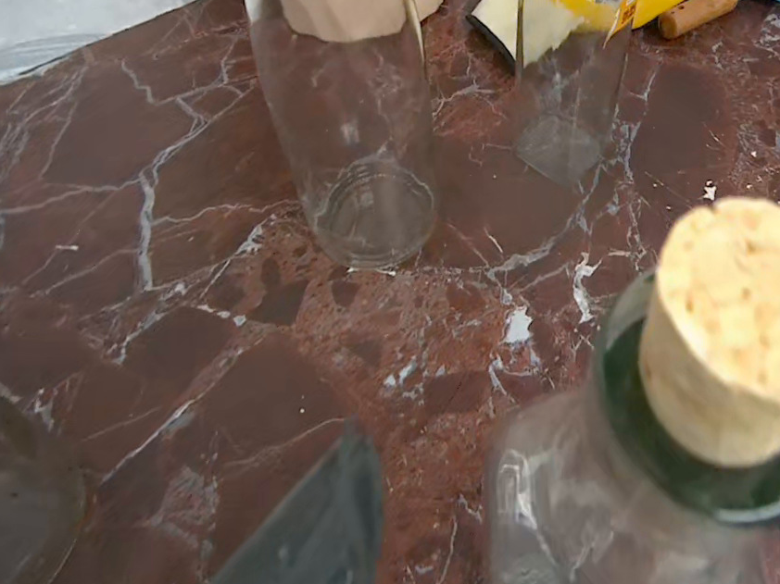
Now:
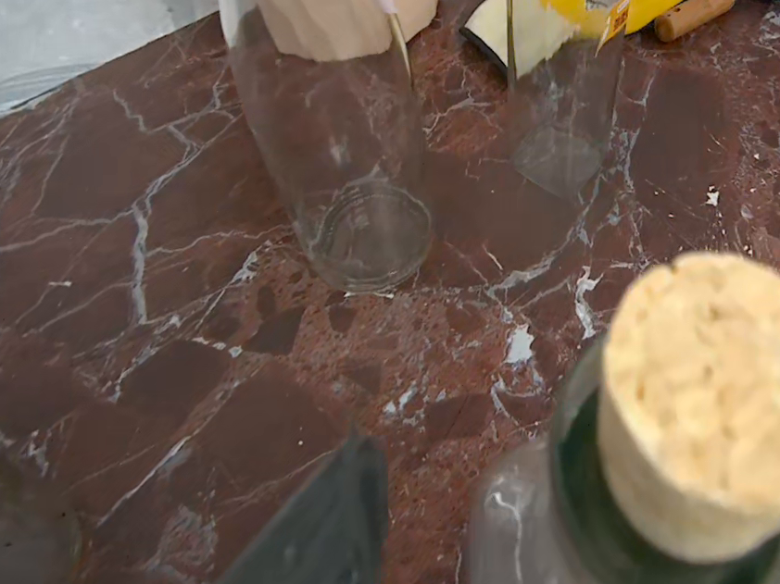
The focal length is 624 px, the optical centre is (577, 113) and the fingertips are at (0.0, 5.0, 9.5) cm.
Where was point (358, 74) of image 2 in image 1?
[368, 55]
